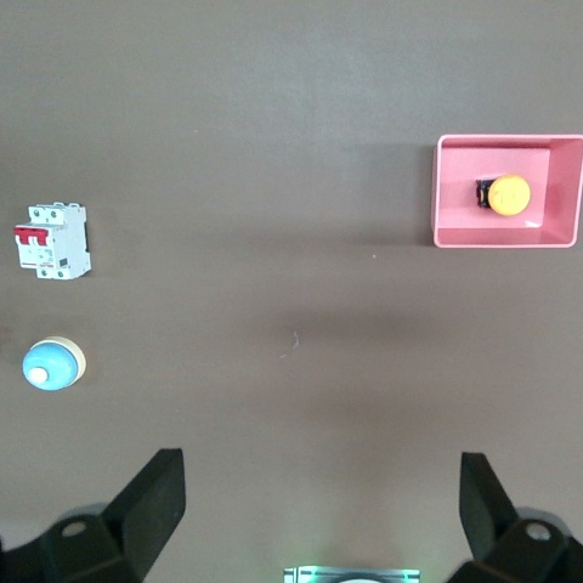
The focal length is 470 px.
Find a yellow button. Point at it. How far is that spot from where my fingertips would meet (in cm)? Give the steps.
Where the fingertips would meet: at (326, 464), depth: about 16.4 cm
Yellow button: at (509, 191), depth: about 44.5 cm
Forward = object depth - fingertip depth = 44.5 - 16.4 = 28.1 cm
Right of the fingertips: about 15.5 cm
Down from the fingertips: about -15.7 cm
Total distance = sqrt(forward^2 + right^2 + down^2) = sqrt(28.1^2 + 15.5^2 + (-15.7)^2) = 35.7 cm
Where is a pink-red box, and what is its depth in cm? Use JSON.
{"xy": [550, 160], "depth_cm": 51.0}
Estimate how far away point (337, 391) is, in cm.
59.1
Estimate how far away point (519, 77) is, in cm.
49.5
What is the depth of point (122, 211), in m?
0.528
